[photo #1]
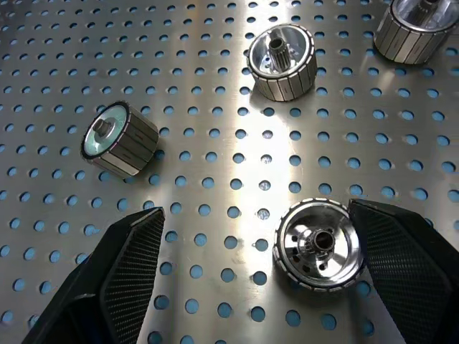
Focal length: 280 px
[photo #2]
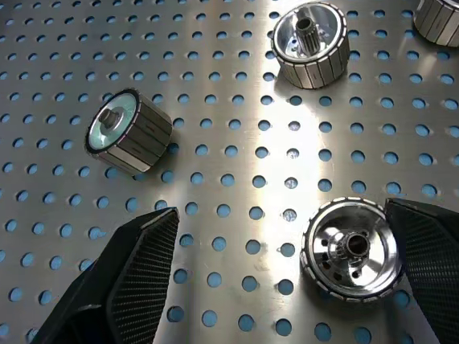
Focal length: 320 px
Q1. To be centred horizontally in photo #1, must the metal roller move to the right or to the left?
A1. right

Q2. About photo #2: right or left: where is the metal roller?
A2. left

